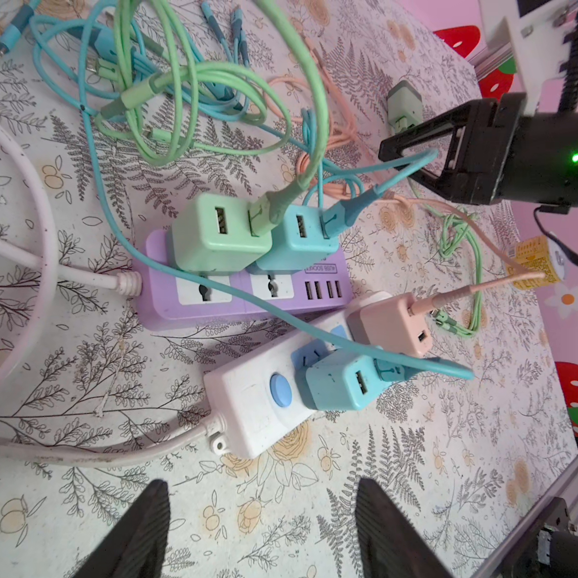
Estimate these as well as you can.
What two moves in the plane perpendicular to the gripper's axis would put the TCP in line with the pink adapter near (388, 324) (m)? 0.087 m to the right and 0.022 m down
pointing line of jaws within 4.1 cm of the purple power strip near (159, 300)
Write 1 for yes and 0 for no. 0
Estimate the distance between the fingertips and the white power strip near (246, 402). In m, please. About 0.099 m
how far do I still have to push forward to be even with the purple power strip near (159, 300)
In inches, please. About 3.9 in
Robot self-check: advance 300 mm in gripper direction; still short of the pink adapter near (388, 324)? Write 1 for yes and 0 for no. 0
